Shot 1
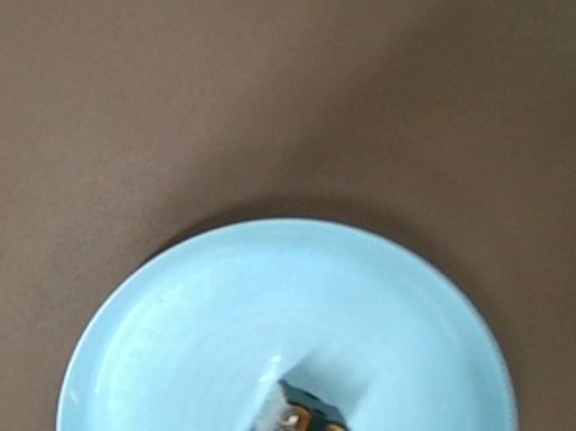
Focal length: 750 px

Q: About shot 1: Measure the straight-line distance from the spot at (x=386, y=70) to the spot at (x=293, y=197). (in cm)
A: I'd say 6.2 centimeters.
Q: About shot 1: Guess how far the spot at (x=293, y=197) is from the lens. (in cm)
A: Its depth is about 30.4 centimeters.
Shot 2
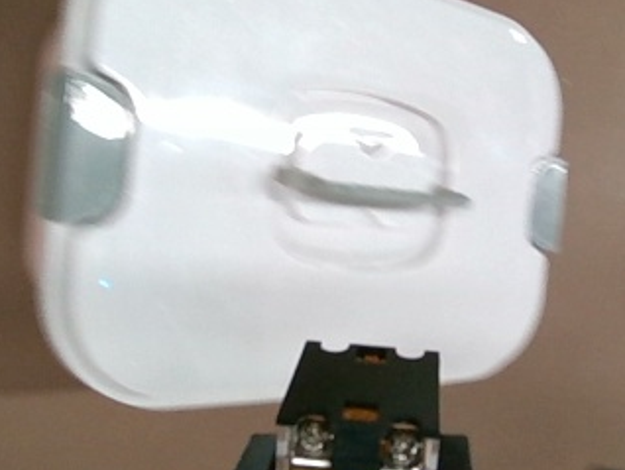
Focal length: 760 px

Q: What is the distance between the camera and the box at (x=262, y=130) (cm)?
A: It's 38.5 centimeters away.
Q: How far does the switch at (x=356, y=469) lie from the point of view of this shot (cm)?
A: About 12.8 centimeters from the camera.
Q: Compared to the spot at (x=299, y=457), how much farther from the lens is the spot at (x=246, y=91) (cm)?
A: About 24.5 centimeters further away.
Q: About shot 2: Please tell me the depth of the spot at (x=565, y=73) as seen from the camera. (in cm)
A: It's about 73.1 centimeters away.
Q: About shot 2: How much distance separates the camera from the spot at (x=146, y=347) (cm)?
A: Maybe 36.2 centimeters.
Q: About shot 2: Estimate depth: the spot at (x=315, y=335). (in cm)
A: 41.5 centimeters.
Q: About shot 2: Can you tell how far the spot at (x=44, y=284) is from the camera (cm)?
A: 34.5 centimeters or so.
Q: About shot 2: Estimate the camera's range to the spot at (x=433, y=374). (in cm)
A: I'd estimate 15.1 centimeters.
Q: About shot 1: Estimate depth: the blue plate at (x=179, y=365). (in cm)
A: That's 30.8 centimeters.
